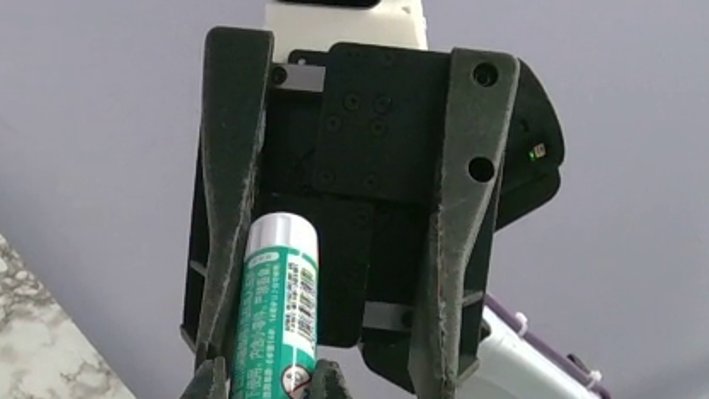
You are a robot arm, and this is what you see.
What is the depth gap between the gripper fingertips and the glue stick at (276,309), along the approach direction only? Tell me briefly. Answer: About 1.4 cm.
